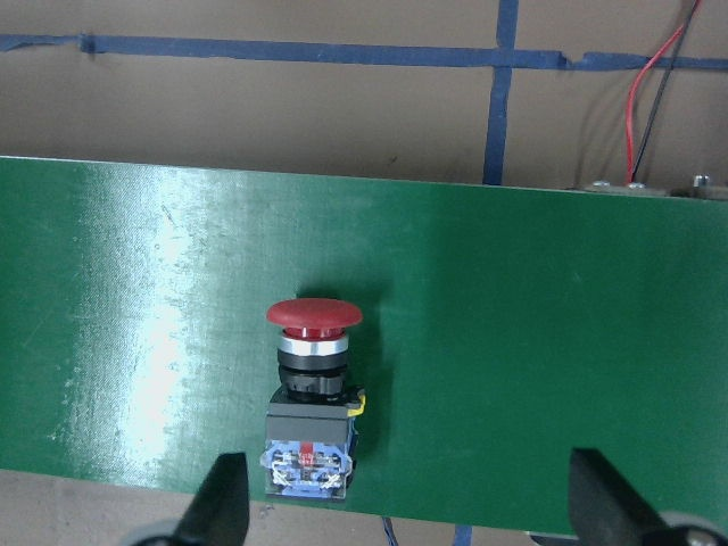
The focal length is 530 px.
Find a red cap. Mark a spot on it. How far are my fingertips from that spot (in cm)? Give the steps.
Where the fingertips would meet: at (405, 463), depth ≈ 16.0 cm
Red cap: at (304, 317), depth ≈ 21.2 cm
Forward = object depth − fingertip depth = 21.2 − 16.0 = 5.2 cm
Right of the fingertips ≈ -3.7 cm
Down from the fingertips ≈ -4.0 cm
Straight-line distance = √(forward² + right² + down²) = √(5.2² + (-3.7)² + (-4.0)²) = 7.5 cm
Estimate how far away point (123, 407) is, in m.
0.25
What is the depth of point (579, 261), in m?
0.23
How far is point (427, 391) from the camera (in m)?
0.23
